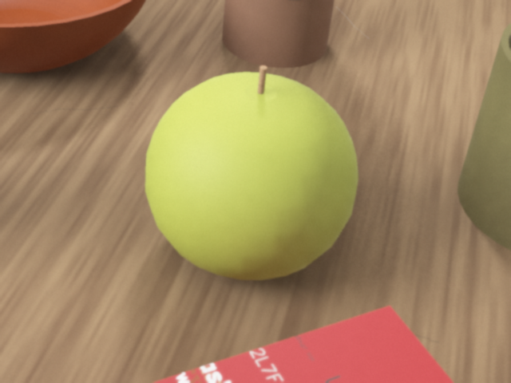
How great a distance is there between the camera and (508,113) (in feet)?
1.127

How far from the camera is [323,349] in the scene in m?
0.236

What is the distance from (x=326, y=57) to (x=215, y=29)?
0.067m

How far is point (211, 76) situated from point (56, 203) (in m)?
0.129

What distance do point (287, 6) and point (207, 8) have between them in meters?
0.085

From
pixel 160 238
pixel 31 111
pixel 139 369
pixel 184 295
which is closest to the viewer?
pixel 139 369

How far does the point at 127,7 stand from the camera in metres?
0.415

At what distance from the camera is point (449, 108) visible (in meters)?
0.452

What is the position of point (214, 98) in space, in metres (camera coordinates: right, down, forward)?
(-0.014, -0.033, 0.305)

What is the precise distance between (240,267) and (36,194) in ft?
0.359

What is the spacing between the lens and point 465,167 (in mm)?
386

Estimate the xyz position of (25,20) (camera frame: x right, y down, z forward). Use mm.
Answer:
(-127, -94, 477)

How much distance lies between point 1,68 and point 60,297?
14.4 centimetres

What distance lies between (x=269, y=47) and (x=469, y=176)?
13.9cm

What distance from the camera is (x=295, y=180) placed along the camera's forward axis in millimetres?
292

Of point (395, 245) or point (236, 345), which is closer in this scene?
point (236, 345)

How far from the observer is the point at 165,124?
1.022 feet

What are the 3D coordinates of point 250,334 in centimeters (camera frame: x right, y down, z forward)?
(-0.2, 5.2, 31.5)

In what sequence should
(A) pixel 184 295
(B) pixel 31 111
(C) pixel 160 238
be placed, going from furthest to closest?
(B) pixel 31 111
(C) pixel 160 238
(A) pixel 184 295

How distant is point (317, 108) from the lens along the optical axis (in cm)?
31.0

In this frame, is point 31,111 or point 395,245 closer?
point 395,245

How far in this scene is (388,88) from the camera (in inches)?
18.23
